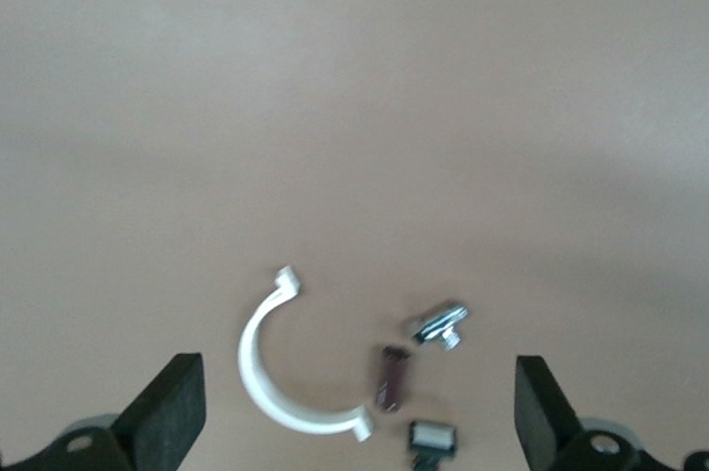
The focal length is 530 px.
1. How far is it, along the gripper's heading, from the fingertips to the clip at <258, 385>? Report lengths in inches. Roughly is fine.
~15 in
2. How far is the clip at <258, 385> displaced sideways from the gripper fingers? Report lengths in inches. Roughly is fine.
left 5 in
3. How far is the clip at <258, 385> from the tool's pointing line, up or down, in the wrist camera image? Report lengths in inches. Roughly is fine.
down 7 in
